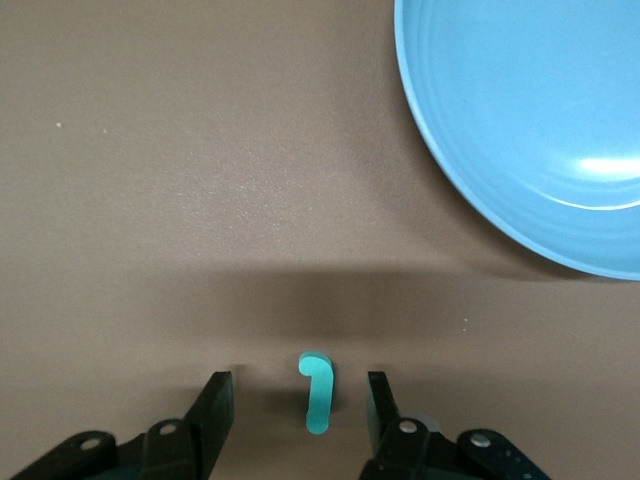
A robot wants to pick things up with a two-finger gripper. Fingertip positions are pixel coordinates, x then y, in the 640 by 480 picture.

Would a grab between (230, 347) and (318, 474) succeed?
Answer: No

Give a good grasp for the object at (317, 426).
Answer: [[278, 394], [358, 383]]

